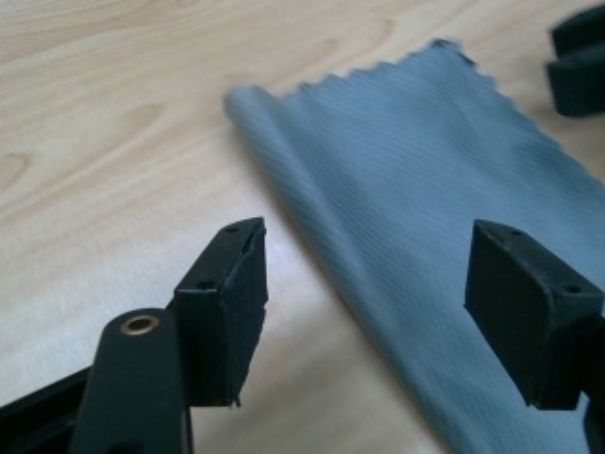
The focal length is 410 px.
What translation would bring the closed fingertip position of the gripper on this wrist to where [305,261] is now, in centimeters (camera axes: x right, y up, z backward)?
(-1.5, -0.4, -2.7)

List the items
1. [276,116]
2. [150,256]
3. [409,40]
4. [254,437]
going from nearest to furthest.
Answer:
[254,437]
[150,256]
[276,116]
[409,40]

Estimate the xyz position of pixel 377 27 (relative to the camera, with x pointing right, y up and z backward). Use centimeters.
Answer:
(3.6, 9.7, -19.6)

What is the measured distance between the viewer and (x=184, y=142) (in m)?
0.160

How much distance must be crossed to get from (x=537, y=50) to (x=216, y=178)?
0.170 m

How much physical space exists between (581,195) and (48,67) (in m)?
0.222

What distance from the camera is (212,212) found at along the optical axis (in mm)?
146

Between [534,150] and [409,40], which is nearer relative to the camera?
[534,150]

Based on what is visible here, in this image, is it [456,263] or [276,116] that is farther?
[276,116]

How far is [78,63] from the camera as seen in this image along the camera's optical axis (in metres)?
0.176

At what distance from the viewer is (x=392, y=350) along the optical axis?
0.411 ft

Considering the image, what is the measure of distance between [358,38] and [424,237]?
4.13 inches

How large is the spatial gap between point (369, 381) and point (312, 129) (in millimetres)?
97

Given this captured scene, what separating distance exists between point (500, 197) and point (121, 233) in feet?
0.454

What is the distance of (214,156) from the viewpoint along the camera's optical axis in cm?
15.7

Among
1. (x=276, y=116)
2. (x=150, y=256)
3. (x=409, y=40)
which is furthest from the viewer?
(x=409, y=40)

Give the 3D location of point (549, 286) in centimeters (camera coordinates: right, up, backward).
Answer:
(4.2, -1.0, -6.7)

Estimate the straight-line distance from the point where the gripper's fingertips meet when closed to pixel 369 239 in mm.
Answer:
32

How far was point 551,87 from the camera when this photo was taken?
0.491 feet

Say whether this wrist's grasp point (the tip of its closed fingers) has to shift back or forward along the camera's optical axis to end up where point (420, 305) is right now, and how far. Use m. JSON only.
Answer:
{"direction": "forward", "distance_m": 0.020}

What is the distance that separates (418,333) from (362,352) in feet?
0.063

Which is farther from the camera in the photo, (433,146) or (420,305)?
(433,146)

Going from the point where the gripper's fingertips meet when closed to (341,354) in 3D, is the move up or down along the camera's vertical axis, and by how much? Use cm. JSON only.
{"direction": "down", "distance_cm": 3.2}

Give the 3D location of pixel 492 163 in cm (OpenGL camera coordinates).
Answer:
(7.7, 2.6, -16.2)

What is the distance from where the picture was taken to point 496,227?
0.089 metres

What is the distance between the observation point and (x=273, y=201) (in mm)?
150

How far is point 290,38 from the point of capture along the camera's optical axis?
0.189m
